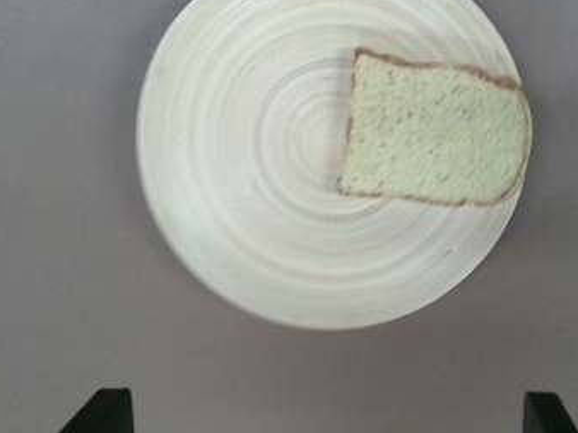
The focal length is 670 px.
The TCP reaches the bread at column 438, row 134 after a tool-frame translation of 6.3 cm right, 6.7 cm up and 35.4 cm forward.
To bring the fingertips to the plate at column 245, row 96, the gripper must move 8.8 cm left, 9.6 cm up and 36.6 cm forward.
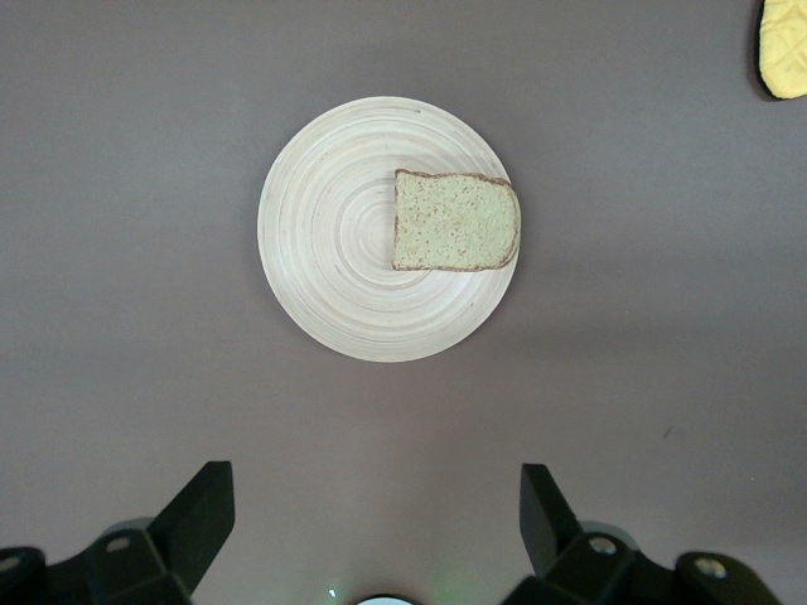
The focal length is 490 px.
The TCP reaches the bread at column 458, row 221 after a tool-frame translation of 6.7 cm right, 12.5 cm up and 39.9 cm forward.
